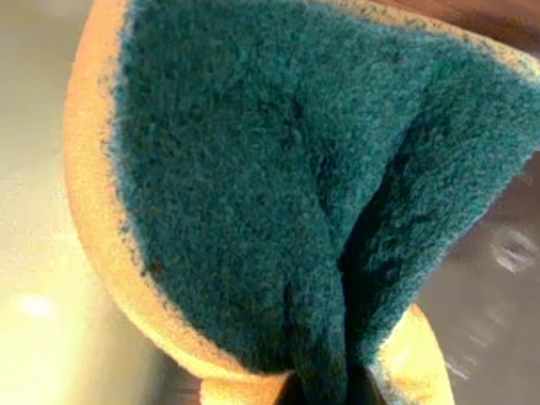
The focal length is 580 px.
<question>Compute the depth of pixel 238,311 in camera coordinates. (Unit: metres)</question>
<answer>0.093 m</answer>
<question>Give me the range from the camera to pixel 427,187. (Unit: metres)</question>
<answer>0.093 m</answer>
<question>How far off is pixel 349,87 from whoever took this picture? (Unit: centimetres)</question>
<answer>9.4 cm</answer>
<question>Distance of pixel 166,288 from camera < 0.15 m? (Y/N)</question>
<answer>Y</answer>
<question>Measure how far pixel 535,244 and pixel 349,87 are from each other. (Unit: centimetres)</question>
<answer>18.1 cm</answer>
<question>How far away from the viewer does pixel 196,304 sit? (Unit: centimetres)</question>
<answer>9.3 cm</answer>
